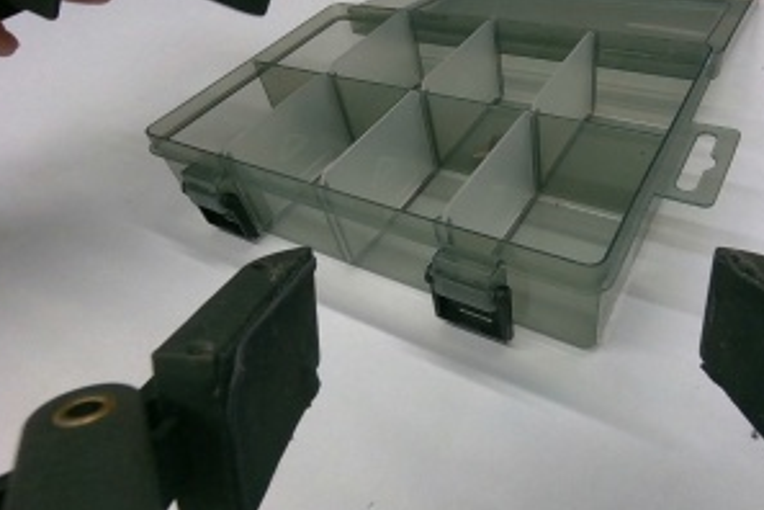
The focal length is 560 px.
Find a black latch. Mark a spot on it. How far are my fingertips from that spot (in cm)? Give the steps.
Where the fingertips would meet: at (506, 279), depth: about 11.2 cm
Black latch: at (469, 279), depth: about 16.6 cm
Forward = object depth - fingertip depth = 16.6 - 11.2 = 5.4 cm
Right of the fingertips: about -0.7 cm
Down from the fingertips: about 0.3 cm
Straight-line distance = sqrt(forward^2 + right^2 + down^2) = sqrt(5.4^2 + (-0.7)^2 + 0.3^2) = 5.5 cm
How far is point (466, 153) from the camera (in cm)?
23.6
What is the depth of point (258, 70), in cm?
26.5
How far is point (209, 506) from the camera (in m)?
0.067
